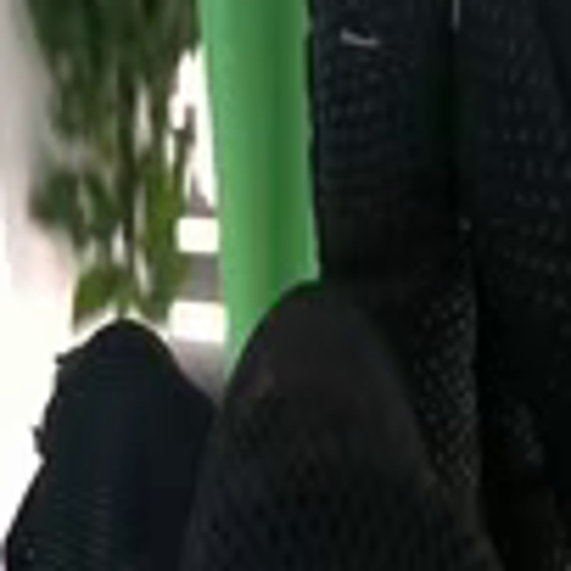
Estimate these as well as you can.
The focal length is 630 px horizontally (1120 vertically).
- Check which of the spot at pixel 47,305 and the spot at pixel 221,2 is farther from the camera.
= spot at pixel 47,305
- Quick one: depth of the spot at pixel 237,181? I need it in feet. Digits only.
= 4.1
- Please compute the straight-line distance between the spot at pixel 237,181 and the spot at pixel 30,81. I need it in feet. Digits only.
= 5.7
